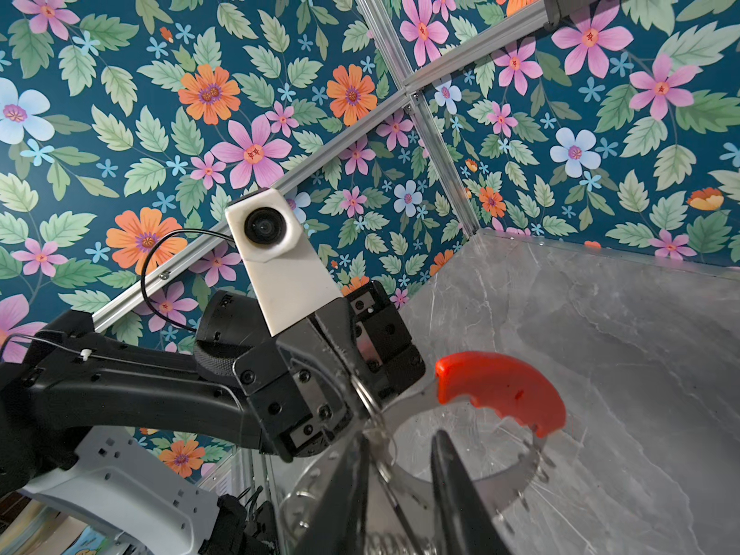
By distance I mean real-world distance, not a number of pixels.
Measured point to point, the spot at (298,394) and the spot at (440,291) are 60.4 centimetres apart.
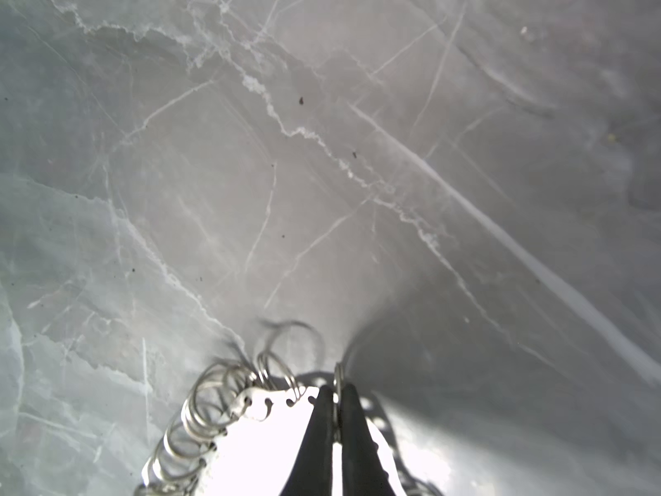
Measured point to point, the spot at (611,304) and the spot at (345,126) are 10.0 centimetres apart.
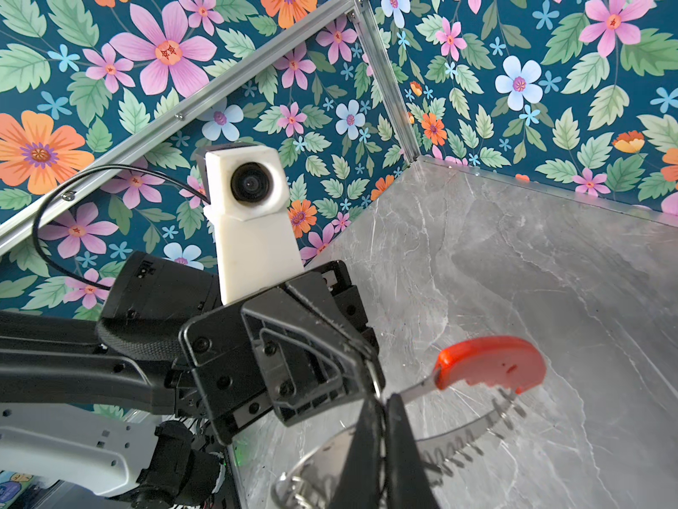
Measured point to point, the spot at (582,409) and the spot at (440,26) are 61.7 centimetres apart.
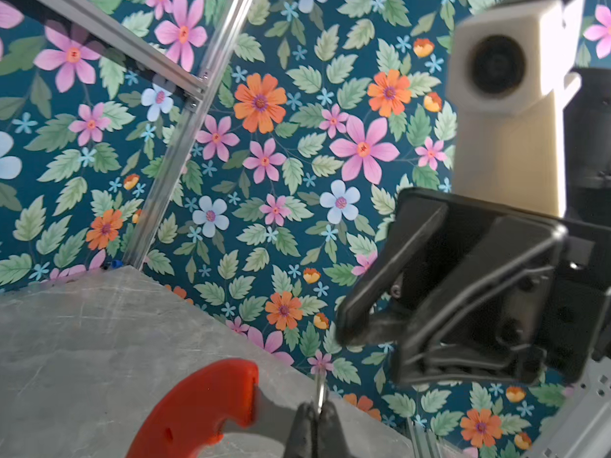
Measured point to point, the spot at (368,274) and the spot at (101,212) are 66.5 centimetres apart.
